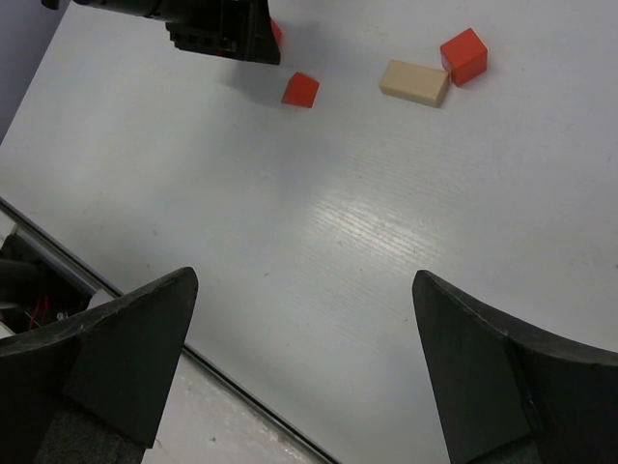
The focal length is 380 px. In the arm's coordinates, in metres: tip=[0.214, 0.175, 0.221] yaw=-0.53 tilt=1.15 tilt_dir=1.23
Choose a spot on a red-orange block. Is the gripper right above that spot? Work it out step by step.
Red-orange block: pixel (464, 52)
Spot straight below the gripper: (402, 301)
Offset right in the picture ≈ 0.069 m
Offset up in the picture ≈ 0.203 m
Picture right, in the arm's axes = (cos(yaw), sin(yaw)) = (cos(-0.53), sin(-0.53)) = (0.863, -0.506)
Picture up, in the arm's axes = (-sin(yaw), cos(yaw)) = (0.506, 0.863)
Move = offset right × picture right + offset up × picture up = 0.069 × (0.863, -0.506) + 0.203 × (0.506, 0.863) = (0.162, 0.140) m
Goal = tip + move = (0.214, 0.175) + (0.162, 0.140) = (0.376, 0.315) m
Length of the move = √(0.162² + 0.140²) = 0.214 m
Lined up (within 0.02 m)? 0.214 ≥ 0.02, so no
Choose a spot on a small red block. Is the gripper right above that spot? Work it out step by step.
Small red block: pixel (301, 91)
Spot straight below the gripper: (402, 301)
Offset right in the picture ≈ -0.093 m
Offset up in the picture ≈ 0.219 m
Picture right, in the arm's axes = (cos(yaw), sin(yaw)) = (cos(-0.53), sin(-0.53)) = (0.863, -0.506)
Picture up, in the arm's axes = (-sin(yaw), cos(yaw)) = (0.506, 0.863)
Move = offset right × picture right + offset up × picture up = -0.093 × (0.863, -0.506) + 0.219 × (0.506, 0.863) = (0.031, 0.236) m
Goal = tip + move = (0.214, 0.175) + (0.031, 0.236) = (0.245, 0.411) m
Length of the move = √(0.031² + 0.236²) = 0.238 m
Lined up (within 0.02 m)? 0.238 ≥ 0.02, so no
